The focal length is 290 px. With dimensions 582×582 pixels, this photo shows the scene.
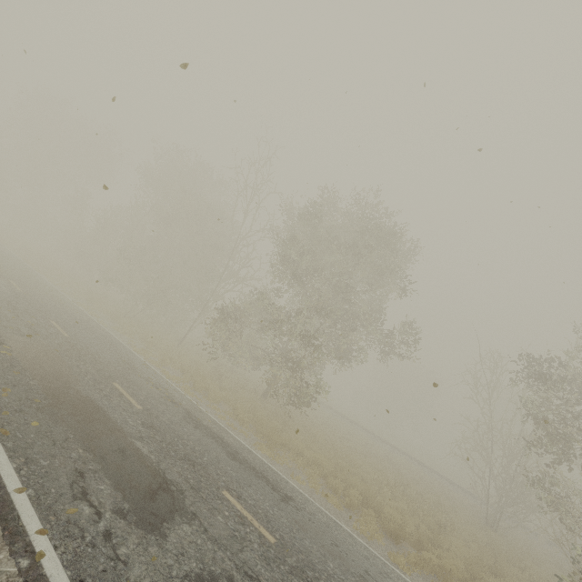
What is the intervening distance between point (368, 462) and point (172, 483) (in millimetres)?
16299

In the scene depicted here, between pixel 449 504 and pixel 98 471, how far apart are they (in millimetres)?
23243

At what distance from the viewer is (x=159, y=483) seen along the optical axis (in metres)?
5.70

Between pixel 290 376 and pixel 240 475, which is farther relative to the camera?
pixel 290 376

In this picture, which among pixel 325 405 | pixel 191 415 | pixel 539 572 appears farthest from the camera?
pixel 325 405

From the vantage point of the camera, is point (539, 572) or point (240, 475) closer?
point (240, 475)

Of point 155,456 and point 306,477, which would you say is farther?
point 306,477

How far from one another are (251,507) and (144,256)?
24.7 meters

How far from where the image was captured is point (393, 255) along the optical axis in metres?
17.6

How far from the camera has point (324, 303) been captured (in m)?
17.6

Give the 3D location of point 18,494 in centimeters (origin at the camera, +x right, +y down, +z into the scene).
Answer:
(-380, 284, 406)

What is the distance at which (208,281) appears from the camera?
25828mm

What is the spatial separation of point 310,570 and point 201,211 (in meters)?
25.9

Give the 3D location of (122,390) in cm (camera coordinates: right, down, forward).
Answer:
(-513, 303, 884)

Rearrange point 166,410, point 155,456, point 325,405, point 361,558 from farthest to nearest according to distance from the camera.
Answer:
1. point 325,405
2. point 166,410
3. point 361,558
4. point 155,456

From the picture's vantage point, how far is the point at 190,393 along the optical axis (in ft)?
43.0

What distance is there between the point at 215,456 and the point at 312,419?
16.4m

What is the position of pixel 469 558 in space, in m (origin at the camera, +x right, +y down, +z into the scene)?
(6.87, 10.29, 11.18)

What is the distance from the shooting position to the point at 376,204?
19.9 meters

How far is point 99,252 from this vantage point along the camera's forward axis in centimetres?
2930

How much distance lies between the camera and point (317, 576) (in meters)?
5.57
